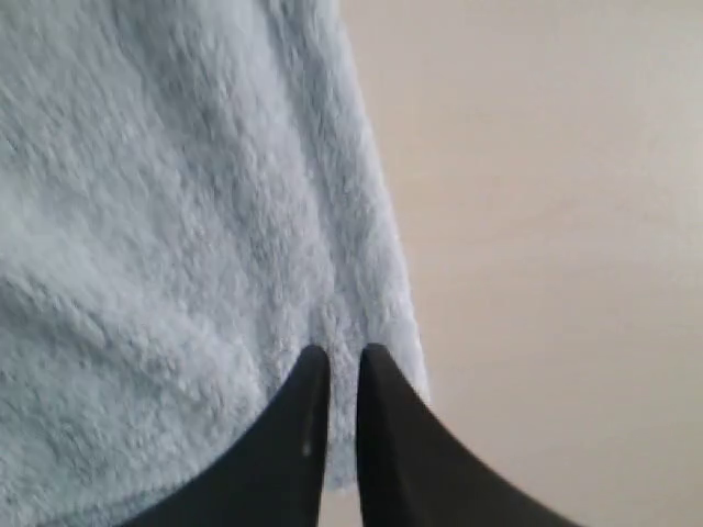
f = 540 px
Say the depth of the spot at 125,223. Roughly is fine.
about 6 inches
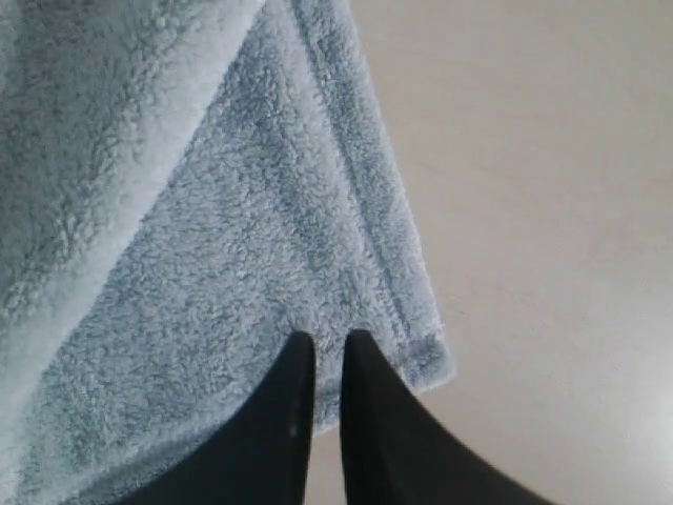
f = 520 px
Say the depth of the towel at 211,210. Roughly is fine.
about 7 inches
